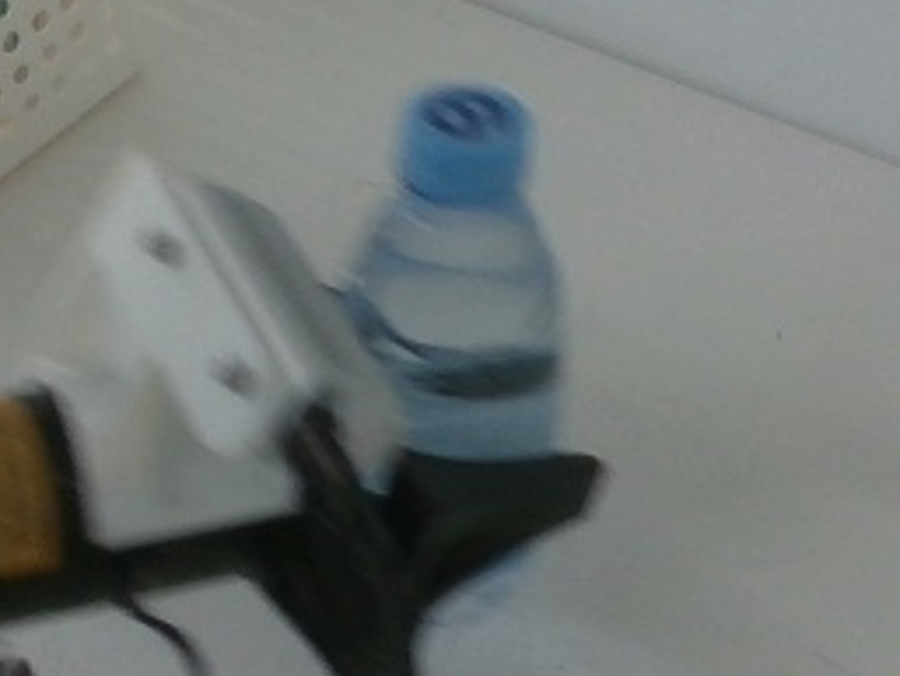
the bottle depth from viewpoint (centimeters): 37.1
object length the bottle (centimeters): 8.8
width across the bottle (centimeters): 5.1
